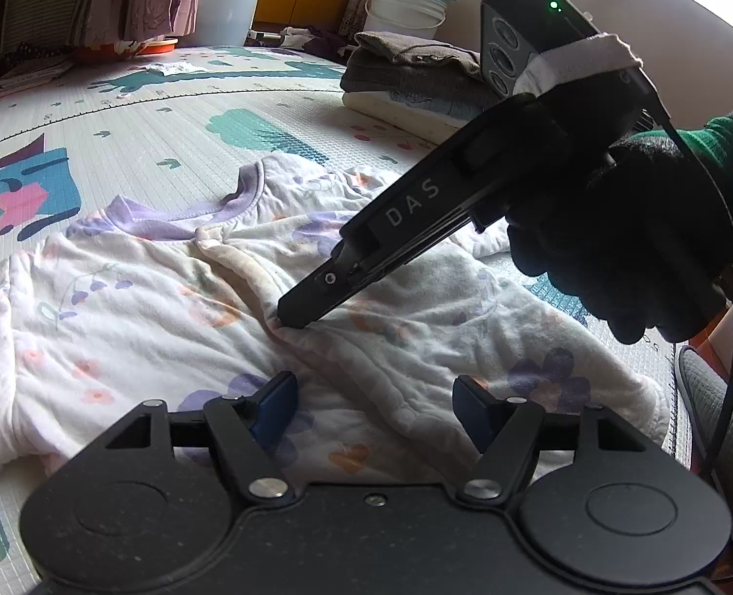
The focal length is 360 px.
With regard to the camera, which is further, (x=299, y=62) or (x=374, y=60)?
(x=299, y=62)

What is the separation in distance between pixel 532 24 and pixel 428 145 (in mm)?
468

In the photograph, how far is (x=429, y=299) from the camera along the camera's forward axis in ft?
0.69

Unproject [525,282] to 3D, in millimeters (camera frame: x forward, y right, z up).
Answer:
(296, 142, 13)

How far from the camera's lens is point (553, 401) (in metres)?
0.17

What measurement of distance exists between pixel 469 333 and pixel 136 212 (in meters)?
0.23

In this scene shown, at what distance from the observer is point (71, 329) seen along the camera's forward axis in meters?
0.13

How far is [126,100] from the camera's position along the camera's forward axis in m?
0.41

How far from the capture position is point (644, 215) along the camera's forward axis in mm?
102

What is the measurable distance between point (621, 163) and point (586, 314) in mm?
232

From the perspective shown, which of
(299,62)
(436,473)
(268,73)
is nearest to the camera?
(436,473)

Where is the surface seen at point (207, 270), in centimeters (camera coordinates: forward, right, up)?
(19.4, -9.4, 1.6)

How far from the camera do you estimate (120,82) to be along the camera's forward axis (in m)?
0.48

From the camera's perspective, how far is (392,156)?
0.46 metres

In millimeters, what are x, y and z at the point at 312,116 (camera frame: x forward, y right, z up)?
(508, -87, 288)

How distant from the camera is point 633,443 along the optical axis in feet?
0.21

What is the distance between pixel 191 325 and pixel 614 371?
0.24m

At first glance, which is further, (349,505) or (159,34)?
(159,34)

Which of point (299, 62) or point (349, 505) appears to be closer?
point (349, 505)

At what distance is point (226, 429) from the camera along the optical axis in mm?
80

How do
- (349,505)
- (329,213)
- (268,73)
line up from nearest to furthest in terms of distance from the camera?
(349,505)
(329,213)
(268,73)

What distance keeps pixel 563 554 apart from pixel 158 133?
479 mm

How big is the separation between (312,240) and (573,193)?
0.16 meters
